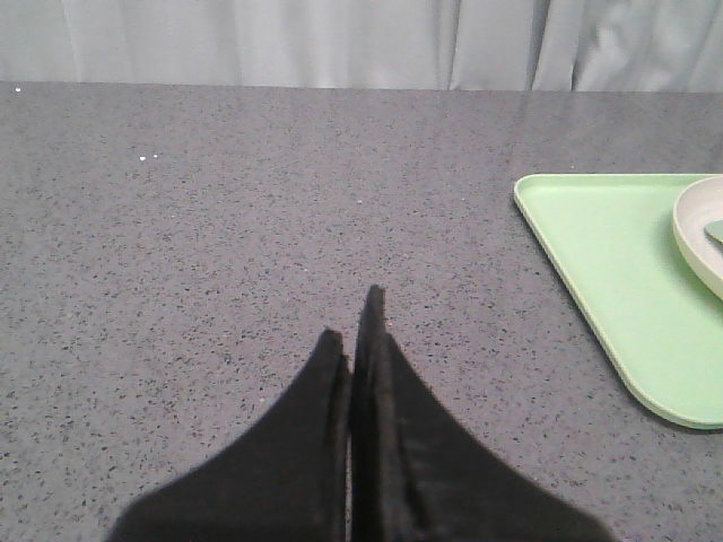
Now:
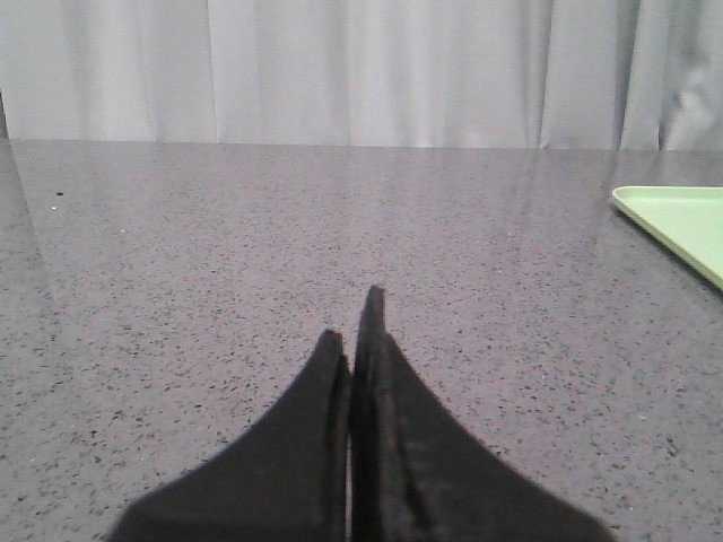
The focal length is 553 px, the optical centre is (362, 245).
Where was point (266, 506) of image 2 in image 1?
on the gripper
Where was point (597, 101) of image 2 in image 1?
[512, 38]
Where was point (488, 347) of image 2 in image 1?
hidden
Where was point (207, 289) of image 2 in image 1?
[56, 383]
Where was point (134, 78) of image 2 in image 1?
out of view
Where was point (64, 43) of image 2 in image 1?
out of view
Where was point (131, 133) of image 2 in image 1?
out of view
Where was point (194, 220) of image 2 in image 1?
[45, 244]
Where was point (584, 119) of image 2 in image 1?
[498, 57]
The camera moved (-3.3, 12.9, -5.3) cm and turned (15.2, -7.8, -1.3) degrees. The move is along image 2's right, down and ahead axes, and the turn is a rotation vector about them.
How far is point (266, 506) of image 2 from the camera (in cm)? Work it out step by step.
In image 1: it moves with the camera, so can't triangulate
Estimated depth ≈ 5.9 cm
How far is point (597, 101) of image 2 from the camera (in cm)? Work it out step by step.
In image 1: (512, 38)
Lens distortion: small
Without the rotation = (512, 38) rotated by (-15.2, 7.8, 1.3) degrees = (588, 192)
Parallax in y = 192 − 101 = 91 px
Pixels from centre = 192 − 245 = -53 px
Depth = (focal length × move down − pixels from centre × move ahead) ÷ parallax = (553 × 12.9 − (-53) × (-5.3)) ÷ 91 = (7133.7 − 280.9) ÷ 91 = 6852.8 ÷ 91 = 75.3 cm
